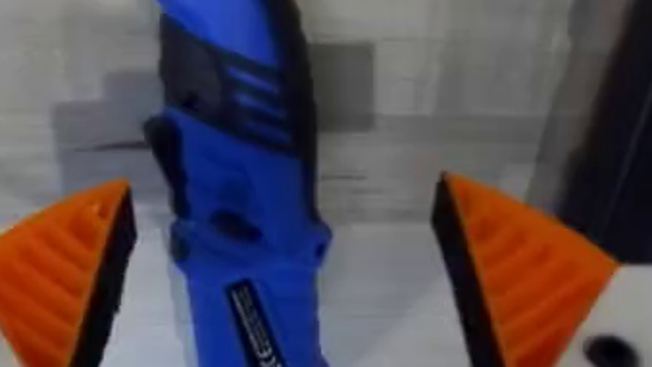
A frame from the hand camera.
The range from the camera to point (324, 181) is 27.4 centimetres.
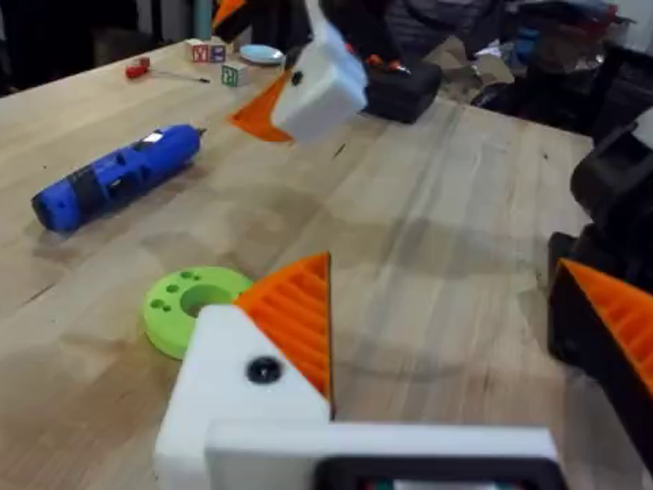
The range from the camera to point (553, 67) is 173.9 centimetres.
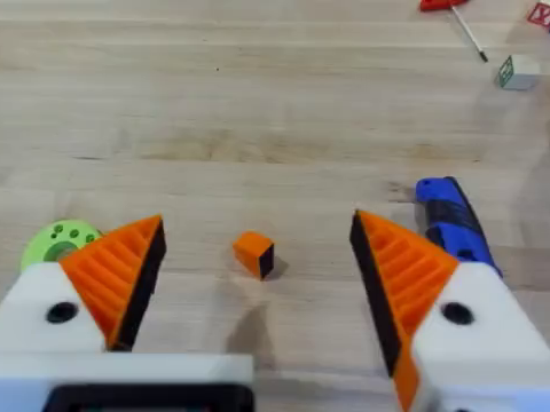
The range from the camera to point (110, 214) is 46.9 centimetres.
